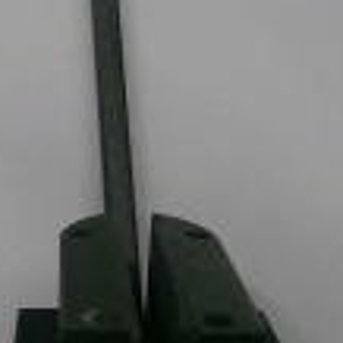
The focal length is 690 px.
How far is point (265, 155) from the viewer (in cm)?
13.3

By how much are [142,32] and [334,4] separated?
4.2cm

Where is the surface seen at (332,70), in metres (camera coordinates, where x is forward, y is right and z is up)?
(0.145, 0.031, 0.020)

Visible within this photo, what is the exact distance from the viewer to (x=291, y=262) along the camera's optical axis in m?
0.12

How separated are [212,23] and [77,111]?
1.41 inches

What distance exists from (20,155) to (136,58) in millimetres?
33

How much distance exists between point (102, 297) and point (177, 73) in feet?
0.23

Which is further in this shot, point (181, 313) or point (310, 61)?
point (310, 61)

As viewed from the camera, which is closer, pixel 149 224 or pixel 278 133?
pixel 149 224

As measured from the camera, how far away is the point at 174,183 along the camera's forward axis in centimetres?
12.8

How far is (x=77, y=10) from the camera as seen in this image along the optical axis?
148 millimetres

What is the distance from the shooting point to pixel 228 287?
3.25 inches

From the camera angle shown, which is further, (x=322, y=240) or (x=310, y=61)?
(x=310, y=61)

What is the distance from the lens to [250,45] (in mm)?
147

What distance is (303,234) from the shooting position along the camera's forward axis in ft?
0.41

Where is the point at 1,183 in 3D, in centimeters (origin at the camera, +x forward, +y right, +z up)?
(12.4, -3.2, -0.2)

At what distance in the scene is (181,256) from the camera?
90 millimetres

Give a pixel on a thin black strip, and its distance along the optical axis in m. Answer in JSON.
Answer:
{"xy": [111, 64], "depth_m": 0.139}
